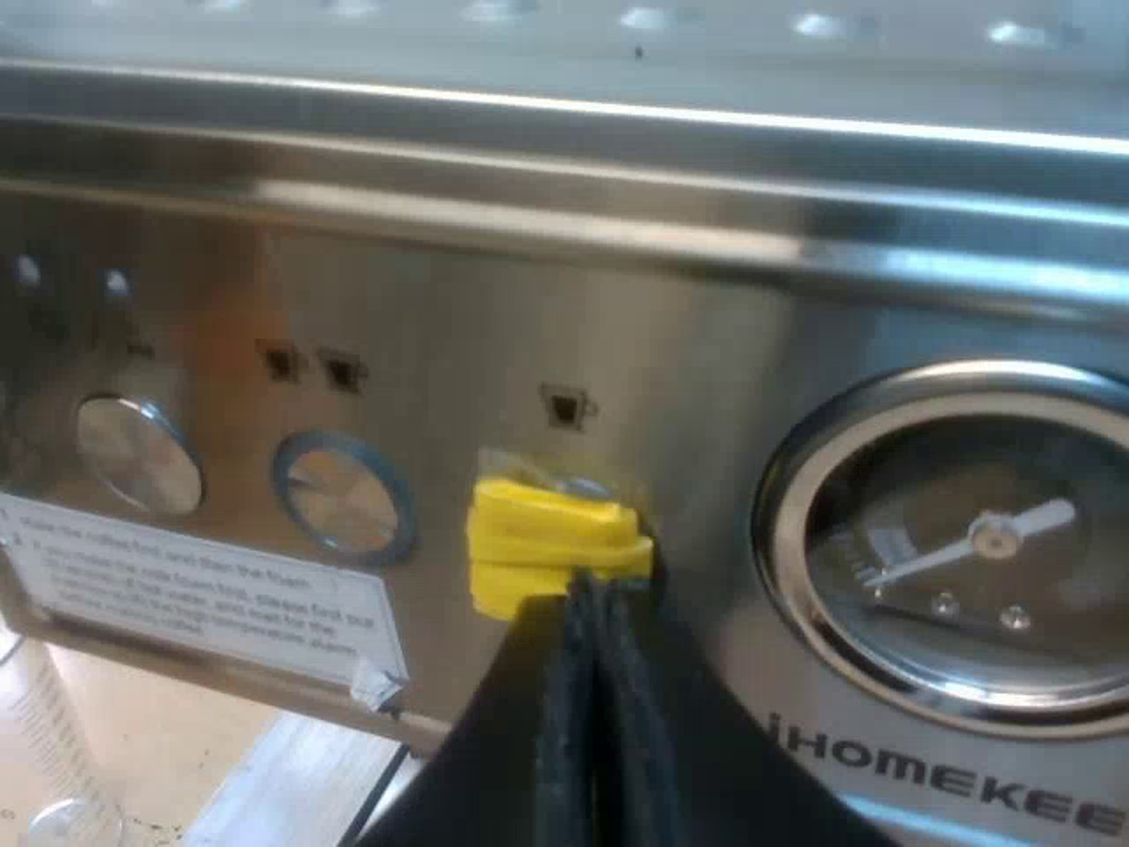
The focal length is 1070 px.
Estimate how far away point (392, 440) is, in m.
0.135
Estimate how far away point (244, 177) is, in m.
0.119
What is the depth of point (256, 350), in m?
0.135
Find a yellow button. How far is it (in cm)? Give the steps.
Position in the image: (544, 537)
Opposite edges: (466, 546), (653, 537)
Span in the image = sqrt((653 - 466)^2 + (546 - 537)^2) = 187 px
Actual span: about 2.3 cm
Distance from the camera = focal length * actual span / span in the image = 1070 * 2.3 / 187 = 13.2 cm
